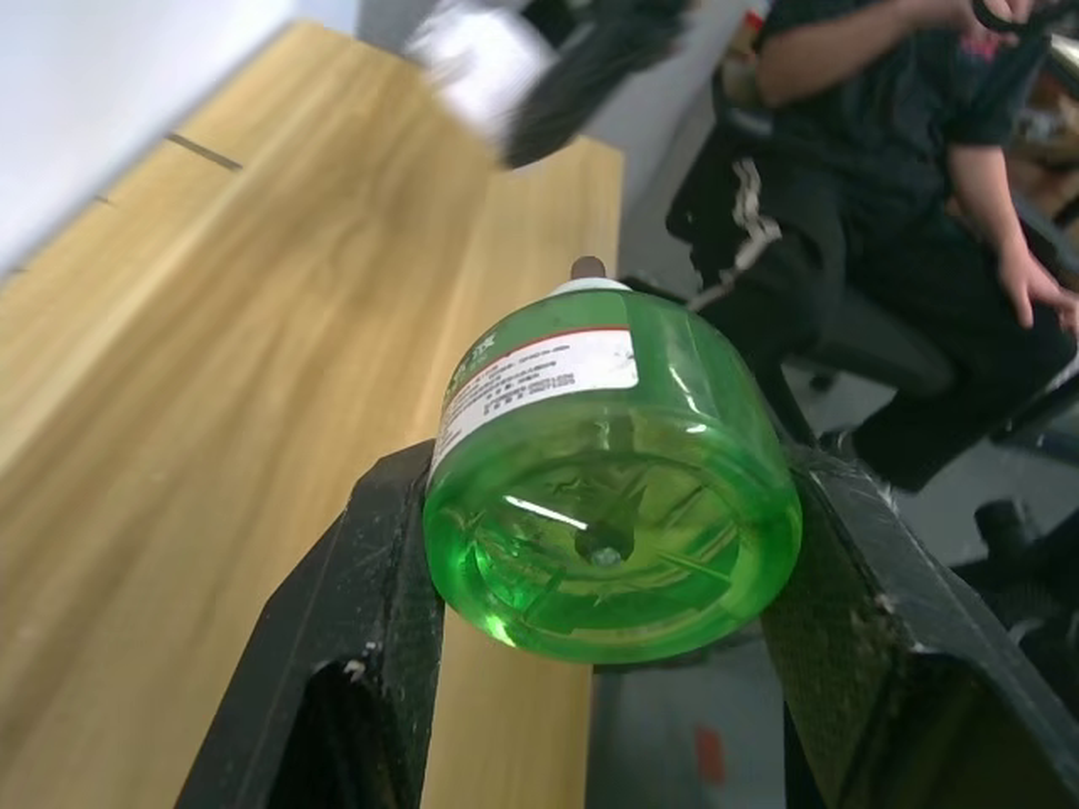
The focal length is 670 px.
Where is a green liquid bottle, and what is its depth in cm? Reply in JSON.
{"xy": [612, 514], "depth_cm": 7.3}
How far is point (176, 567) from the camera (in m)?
0.263
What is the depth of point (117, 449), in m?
0.281
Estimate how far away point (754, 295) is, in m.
0.884
